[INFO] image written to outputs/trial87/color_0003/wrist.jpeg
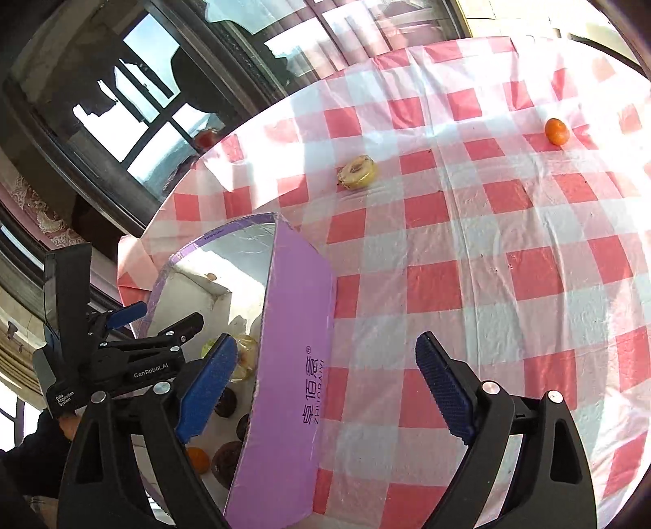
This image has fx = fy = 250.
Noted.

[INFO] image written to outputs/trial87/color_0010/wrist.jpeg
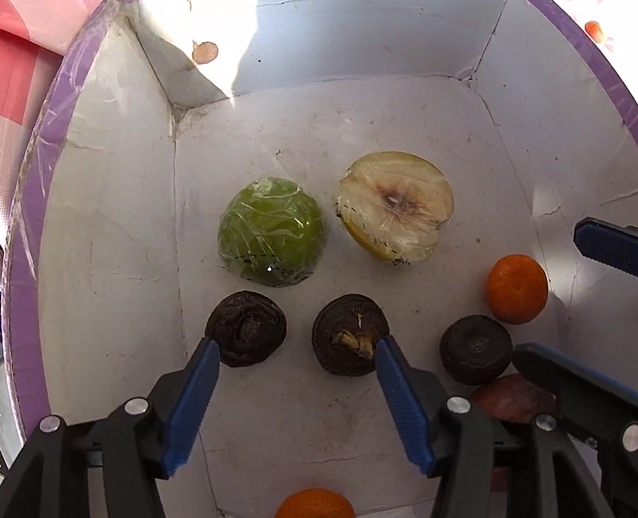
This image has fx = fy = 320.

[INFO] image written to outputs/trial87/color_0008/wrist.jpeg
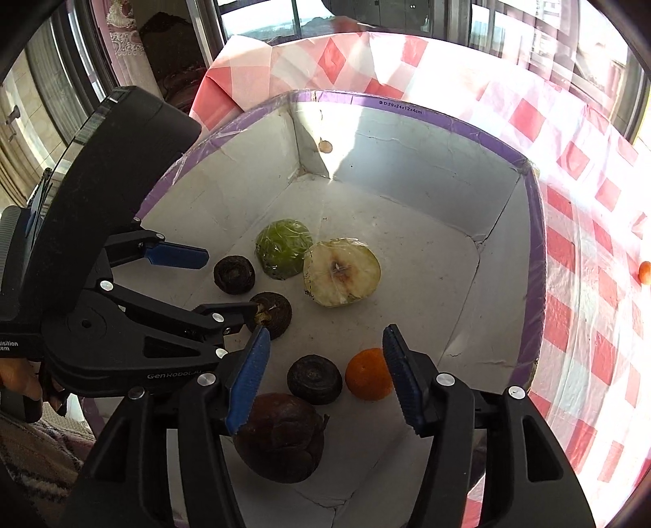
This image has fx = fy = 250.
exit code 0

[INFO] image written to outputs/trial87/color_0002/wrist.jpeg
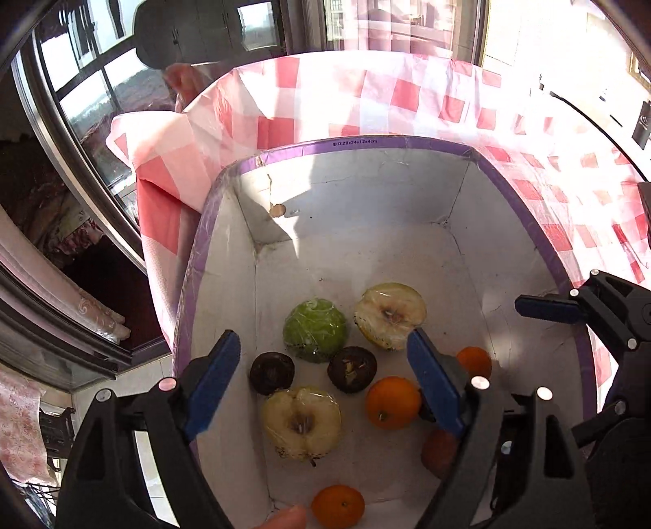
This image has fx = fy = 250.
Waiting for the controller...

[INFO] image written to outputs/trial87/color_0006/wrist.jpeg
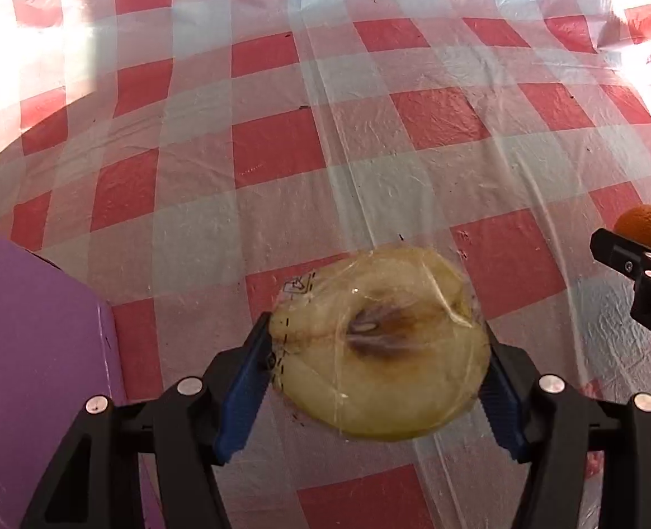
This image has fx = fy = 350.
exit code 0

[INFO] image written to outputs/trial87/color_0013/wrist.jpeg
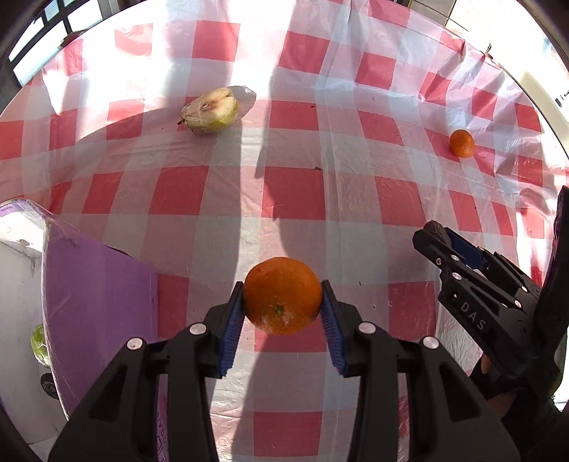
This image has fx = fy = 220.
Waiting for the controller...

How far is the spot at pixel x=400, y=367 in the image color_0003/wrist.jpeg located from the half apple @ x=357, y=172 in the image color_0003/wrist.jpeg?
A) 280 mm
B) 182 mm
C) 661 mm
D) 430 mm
A
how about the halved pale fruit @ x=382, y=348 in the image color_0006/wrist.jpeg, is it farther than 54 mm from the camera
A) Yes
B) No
A
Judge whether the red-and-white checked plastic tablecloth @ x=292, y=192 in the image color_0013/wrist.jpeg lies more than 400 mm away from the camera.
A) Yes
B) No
B
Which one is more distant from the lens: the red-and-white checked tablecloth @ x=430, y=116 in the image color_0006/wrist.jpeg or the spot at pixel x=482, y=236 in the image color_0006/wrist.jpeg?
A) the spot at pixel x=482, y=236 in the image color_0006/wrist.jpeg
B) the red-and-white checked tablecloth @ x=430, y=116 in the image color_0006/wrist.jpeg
B
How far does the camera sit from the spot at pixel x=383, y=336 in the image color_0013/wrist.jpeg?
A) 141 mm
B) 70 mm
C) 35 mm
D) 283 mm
B
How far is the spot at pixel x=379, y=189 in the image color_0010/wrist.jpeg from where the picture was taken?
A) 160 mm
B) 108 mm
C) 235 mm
A
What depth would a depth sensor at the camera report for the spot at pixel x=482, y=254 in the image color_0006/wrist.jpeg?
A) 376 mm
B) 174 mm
B
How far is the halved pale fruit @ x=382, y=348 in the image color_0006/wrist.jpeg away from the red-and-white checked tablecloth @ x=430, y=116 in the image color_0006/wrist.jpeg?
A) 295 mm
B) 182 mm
B
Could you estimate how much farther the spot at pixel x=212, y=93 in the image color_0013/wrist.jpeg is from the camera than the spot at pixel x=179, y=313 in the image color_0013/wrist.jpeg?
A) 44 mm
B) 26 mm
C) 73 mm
A
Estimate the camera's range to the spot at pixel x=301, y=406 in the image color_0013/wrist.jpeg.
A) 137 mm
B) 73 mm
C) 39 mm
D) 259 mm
A
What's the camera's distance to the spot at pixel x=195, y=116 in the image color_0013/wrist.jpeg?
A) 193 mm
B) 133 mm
A
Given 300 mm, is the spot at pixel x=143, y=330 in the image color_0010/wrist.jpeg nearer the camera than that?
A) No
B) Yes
B
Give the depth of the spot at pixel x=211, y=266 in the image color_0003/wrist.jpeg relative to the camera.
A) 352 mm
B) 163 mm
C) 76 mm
A
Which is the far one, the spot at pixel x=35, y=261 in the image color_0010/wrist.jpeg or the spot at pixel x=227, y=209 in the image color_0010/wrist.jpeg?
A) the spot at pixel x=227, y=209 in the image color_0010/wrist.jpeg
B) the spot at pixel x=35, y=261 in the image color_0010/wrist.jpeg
A
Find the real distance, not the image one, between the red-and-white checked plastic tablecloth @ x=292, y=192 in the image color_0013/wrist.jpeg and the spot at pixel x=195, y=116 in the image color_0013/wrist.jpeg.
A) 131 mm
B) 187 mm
A
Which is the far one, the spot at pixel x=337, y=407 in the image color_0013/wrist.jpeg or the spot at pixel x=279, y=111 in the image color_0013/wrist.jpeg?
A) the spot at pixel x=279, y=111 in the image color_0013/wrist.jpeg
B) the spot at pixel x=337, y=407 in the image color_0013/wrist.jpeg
A
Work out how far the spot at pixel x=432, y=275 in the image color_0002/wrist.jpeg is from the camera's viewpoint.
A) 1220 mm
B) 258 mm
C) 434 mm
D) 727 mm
B
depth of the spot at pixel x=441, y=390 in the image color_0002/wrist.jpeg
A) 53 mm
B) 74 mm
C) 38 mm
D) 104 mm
B
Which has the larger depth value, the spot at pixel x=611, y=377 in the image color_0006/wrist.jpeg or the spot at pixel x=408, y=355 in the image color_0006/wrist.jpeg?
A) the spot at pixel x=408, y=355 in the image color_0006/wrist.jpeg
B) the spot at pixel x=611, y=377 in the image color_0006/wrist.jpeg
B
